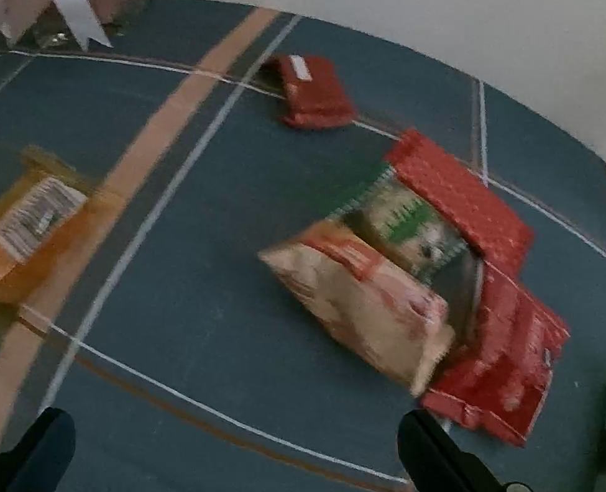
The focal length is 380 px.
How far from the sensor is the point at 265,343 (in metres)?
0.186

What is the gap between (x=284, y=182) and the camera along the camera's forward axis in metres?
0.237

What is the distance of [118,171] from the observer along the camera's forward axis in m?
0.225

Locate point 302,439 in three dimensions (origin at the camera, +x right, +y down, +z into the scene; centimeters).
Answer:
(0.2, 9.1, 16.5)

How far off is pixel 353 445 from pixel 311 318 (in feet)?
0.228

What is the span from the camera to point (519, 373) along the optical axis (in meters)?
0.169

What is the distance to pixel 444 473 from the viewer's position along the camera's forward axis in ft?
0.247

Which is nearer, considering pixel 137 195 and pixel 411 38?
pixel 137 195

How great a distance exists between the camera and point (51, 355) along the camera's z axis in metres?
0.161

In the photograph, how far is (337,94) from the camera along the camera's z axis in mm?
258

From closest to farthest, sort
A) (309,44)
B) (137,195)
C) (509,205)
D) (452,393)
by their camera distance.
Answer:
1. (452,393)
2. (137,195)
3. (509,205)
4. (309,44)

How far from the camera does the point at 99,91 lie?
26.3 cm

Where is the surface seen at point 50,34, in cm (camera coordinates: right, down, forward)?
(-24.8, -24.0, 29.3)

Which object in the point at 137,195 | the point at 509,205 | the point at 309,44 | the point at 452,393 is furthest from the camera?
the point at 309,44

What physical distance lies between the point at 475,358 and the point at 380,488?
0.080 meters

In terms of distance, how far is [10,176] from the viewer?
21.2 cm

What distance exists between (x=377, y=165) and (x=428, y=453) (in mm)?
206

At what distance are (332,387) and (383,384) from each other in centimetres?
2.8

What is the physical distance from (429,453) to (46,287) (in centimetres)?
20.4

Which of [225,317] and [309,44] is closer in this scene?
[225,317]

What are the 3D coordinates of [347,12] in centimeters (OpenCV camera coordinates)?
(5.7, -24.7, 34.7)

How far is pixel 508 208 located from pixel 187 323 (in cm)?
23.3
